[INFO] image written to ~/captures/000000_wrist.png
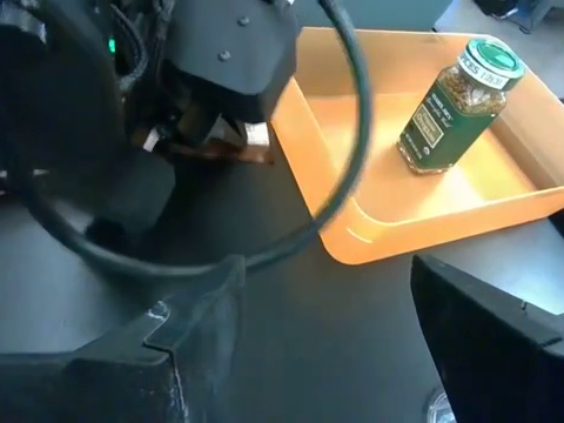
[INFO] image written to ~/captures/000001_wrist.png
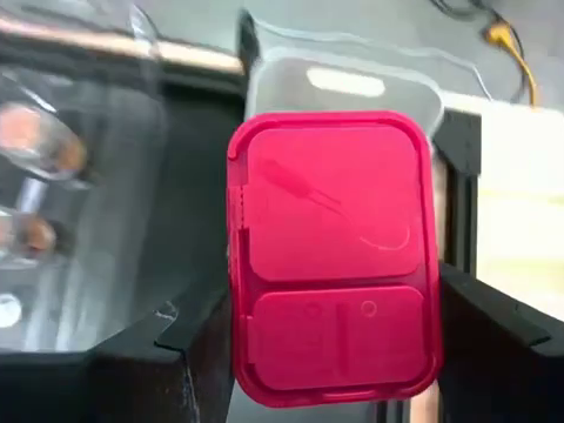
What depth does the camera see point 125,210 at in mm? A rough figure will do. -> 315 millimetres
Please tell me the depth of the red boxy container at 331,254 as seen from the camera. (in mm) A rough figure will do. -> 86 millimetres
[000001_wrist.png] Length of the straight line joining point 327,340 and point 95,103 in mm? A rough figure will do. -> 316 millimetres
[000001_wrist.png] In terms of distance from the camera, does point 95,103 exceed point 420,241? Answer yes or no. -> yes
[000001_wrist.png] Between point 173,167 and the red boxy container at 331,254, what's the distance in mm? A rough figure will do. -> 265 millimetres
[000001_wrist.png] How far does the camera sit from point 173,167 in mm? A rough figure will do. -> 326 millimetres
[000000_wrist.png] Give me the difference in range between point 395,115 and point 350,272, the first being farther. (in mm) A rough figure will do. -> 110 millimetres
